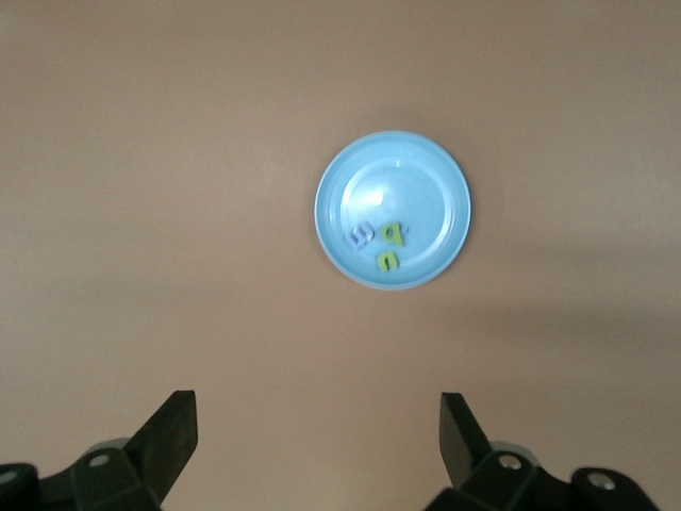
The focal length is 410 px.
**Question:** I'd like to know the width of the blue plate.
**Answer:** 19.8 centimetres

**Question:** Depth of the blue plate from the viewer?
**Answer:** 54.5 centimetres

